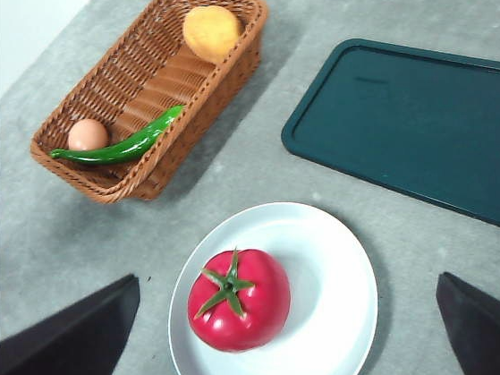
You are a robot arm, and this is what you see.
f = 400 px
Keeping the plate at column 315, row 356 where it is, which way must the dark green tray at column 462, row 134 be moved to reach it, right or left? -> Left.
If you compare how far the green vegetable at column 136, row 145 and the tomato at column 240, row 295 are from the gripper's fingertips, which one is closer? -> The tomato.
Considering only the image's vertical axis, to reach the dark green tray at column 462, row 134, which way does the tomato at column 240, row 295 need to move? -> Up.
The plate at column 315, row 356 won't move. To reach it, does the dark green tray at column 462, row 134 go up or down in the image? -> Down.
